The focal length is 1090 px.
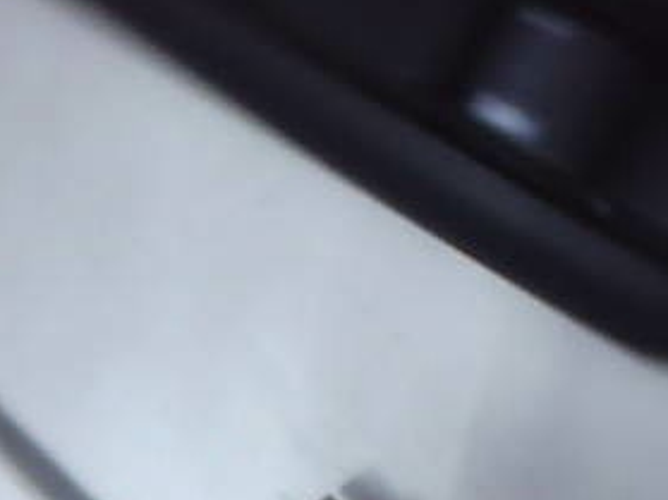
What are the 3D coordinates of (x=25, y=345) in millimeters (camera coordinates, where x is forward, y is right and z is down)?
(170, -48, 15)

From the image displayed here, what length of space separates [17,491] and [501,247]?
0.300 ft

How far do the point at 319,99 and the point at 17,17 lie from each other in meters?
0.060

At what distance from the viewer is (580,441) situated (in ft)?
0.454

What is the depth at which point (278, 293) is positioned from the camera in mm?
153

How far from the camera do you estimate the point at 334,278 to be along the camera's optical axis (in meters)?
0.150

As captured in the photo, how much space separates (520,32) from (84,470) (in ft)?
0.310

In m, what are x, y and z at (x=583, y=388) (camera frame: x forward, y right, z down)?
(0.138, 0.032, 0.018)

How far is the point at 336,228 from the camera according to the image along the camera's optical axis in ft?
0.490

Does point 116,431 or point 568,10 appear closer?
point 568,10

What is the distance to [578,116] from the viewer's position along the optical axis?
11.9 centimetres

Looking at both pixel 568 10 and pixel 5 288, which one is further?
pixel 5 288

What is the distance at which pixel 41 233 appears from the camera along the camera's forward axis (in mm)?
168

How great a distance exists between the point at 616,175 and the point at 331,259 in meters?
0.045

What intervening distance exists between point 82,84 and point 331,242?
0.046 metres

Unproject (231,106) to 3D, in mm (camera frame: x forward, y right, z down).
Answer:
(154, -14, -20)

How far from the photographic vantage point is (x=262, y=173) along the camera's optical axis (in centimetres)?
15.3

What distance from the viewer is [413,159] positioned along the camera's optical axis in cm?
12.8

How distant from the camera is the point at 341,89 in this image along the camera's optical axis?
0.429 ft

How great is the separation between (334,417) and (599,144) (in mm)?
56

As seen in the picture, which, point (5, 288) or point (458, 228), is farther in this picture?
point (5, 288)
